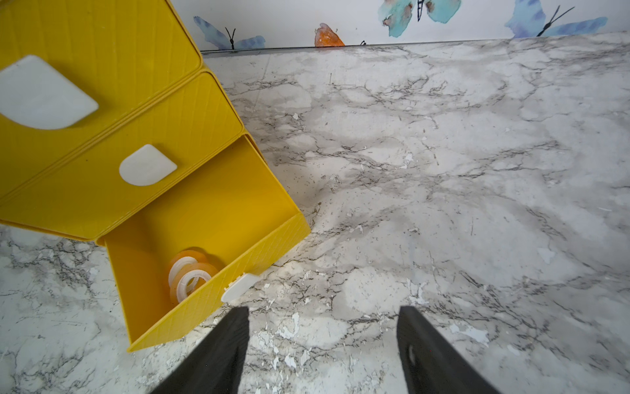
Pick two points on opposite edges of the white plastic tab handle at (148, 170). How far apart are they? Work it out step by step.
Real size ≈ 3.2 cm
Opposite edges: (135, 151), (156, 182)
Apparent size = √((156 - 135)² + (182 - 151)²) = 37 px
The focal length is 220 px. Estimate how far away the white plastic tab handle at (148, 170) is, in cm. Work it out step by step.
Distance from the camera = focal length · real size / apparent size = 220 · 3.2 / 37 = 19.0 cm
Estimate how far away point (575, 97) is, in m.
0.288
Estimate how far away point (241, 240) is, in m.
0.276
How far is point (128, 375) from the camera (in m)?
0.238
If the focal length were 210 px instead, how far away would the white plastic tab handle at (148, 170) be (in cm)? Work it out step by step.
Distance from the camera = focal length · real size / apparent size = 210 · 3.2 / 37 = 18.2 cm
